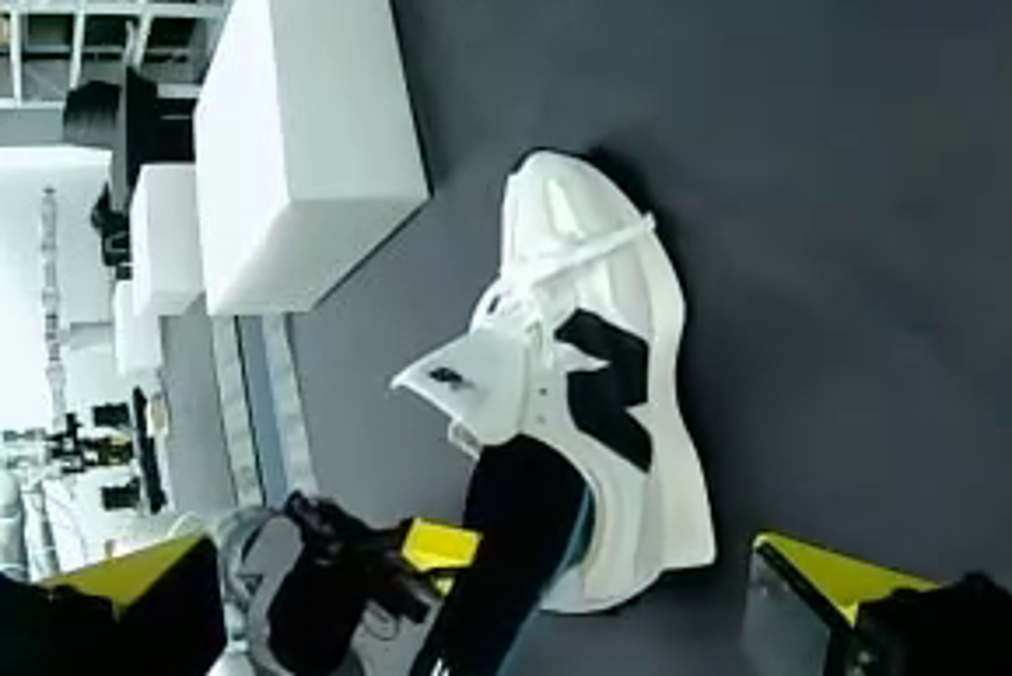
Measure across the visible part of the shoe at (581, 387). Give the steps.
True size ≈ 21.3 cm
Endpoints: (501, 268), (701, 564)
Apparent size = √((701 - 501)² + (564 - 268)²) = 357 px
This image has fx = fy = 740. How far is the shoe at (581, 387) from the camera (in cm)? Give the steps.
Depth = focal length · true size / apparent size = 740 · 21.3 / 357 = 44.2 cm
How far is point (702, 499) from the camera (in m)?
0.40
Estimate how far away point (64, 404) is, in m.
3.61
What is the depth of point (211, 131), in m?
0.88
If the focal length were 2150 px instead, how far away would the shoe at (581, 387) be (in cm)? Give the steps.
Depth = focal length · true size / apparent size = 2150 · 21.3 / 357 = 128.3 cm
